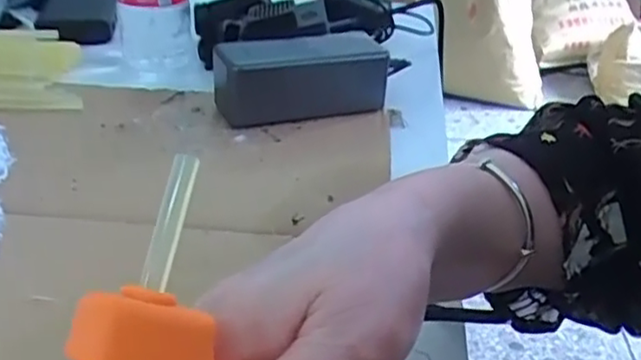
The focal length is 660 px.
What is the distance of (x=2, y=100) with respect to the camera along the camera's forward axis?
526 millimetres

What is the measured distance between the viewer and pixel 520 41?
2.654m

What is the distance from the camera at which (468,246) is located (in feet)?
0.868

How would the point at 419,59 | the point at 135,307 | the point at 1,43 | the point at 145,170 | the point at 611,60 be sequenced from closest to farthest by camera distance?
the point at 135,307 < the point at 145,170 < the point at 1,43 < the point at 419,59 < the point at 611,60

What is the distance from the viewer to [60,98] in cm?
54.3

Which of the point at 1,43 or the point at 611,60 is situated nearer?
the point at 1,43

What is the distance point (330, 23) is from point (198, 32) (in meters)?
0.163

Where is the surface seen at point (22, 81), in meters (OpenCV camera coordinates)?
(-0.250, -0.083, 0.556)

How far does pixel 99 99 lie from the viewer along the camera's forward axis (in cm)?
56.1

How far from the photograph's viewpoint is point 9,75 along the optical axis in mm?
552

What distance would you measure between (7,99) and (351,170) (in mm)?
286

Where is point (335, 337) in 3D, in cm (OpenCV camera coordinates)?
(0.4, 4.5, 19.0)

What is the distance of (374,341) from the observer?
192 millimetres

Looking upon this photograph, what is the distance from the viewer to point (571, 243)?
30.0cm

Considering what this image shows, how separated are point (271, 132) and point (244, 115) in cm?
2.5

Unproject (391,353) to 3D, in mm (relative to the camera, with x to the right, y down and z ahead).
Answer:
(21, 52, 197)

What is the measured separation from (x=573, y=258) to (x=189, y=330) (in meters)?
0.204

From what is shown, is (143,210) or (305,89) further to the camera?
(305,89)

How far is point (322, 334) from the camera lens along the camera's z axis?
190 millimetres

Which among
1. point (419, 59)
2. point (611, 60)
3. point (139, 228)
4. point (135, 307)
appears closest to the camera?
point (135, 307)

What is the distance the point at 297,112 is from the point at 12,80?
24.6cm

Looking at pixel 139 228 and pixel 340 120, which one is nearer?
pixel 139 228

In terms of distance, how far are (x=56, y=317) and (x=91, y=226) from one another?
0.085 metres
